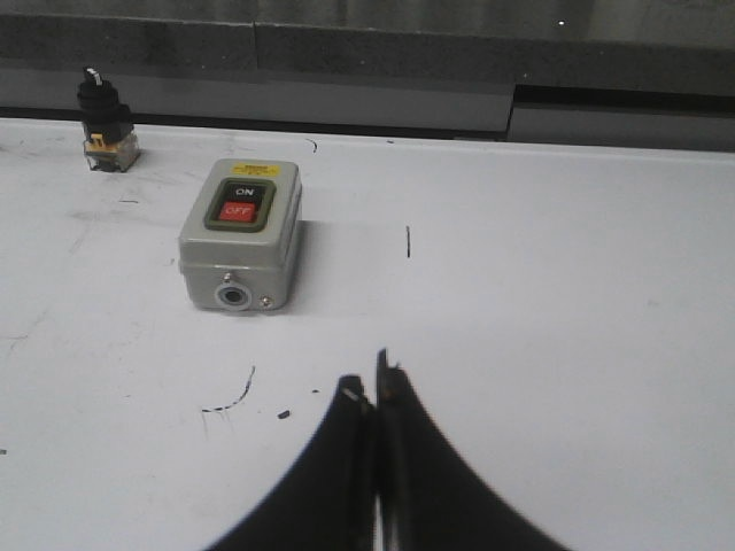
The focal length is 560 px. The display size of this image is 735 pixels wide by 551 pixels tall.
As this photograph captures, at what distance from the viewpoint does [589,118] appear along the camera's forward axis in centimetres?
50.9

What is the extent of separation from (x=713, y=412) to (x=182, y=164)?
1.319 feet

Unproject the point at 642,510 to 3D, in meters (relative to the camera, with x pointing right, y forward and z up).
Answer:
(0.119, 0.244, -0.106)

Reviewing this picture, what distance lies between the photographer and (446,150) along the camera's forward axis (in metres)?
0.501

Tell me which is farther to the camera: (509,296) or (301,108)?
(301,108)

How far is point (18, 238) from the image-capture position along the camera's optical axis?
37.9cm

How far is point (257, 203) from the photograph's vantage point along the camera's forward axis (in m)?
0.324

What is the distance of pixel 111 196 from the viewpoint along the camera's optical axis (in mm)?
423

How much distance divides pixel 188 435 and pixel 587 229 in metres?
0.305

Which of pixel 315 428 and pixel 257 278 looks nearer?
pixel 315 428

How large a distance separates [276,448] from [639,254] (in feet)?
0.916

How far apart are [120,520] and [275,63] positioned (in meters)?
0.364

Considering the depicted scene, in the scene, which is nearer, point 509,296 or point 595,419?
point 595,419

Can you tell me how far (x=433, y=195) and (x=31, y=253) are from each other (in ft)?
0.926

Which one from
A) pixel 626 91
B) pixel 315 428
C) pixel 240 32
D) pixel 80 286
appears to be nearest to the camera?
pixel 315 428

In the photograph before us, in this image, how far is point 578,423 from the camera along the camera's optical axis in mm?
279

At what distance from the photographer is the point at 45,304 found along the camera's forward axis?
0.330m

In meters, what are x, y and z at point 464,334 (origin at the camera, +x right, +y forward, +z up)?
(0.058, 0.324, -0.041)

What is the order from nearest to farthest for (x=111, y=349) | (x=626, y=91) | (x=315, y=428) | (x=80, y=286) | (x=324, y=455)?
(x=324, y=455)
(x=315, y=428)
(x=111, y=349)
(x=80, y=286)
(x=626, y=91)

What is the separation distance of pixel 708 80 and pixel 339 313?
1.210 ft

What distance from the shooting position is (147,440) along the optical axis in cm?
26.2

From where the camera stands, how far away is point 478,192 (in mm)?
449

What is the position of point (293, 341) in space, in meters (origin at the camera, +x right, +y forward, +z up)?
(-0.039, 0.315, -0.044)
